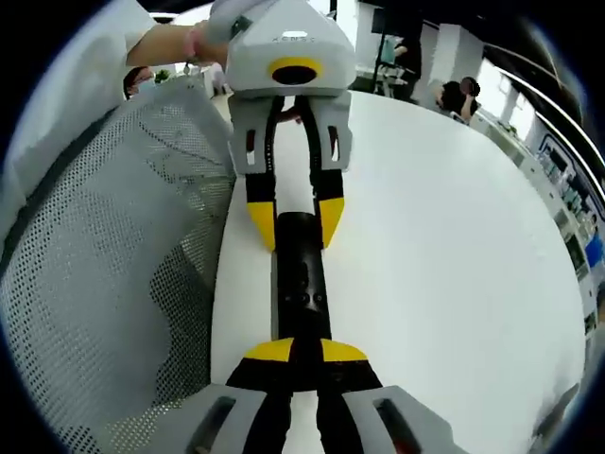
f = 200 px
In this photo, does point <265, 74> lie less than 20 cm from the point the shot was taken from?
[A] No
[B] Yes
[B] Yes
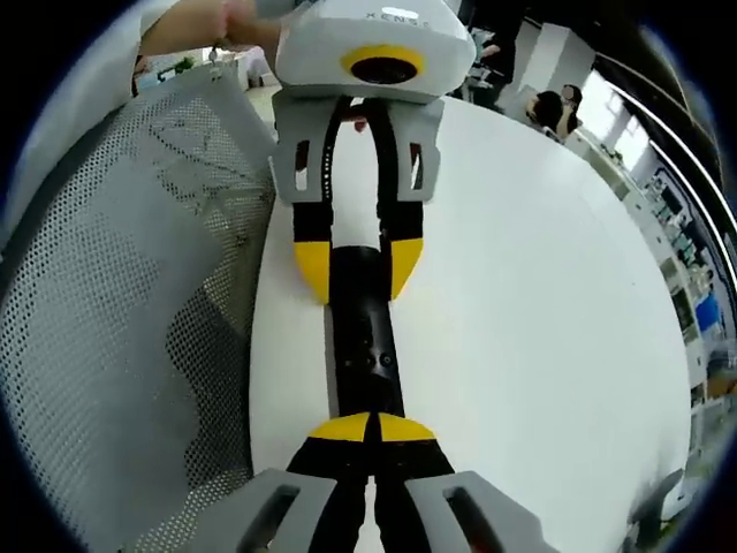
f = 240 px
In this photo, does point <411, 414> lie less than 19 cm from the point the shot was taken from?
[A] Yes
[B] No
[A] Yes
